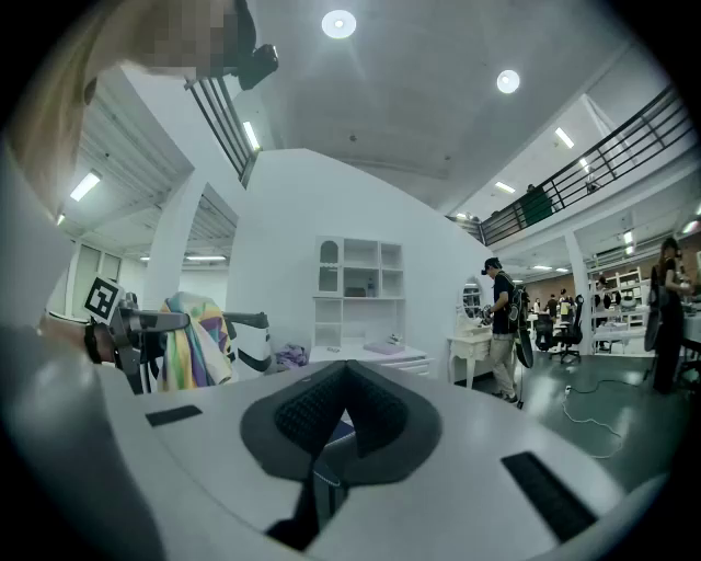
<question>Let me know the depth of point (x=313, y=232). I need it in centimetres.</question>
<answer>207.0 centimetres</answer>
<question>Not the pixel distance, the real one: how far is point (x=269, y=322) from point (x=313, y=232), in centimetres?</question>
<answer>123.3 centimetres</answer>
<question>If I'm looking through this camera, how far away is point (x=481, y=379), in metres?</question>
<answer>1.931 metres</answer>
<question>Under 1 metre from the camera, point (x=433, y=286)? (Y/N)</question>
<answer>N</answer>
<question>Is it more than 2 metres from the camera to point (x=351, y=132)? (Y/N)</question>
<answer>Y</answer>
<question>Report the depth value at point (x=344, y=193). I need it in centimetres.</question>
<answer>224.6 centimetres</answer>
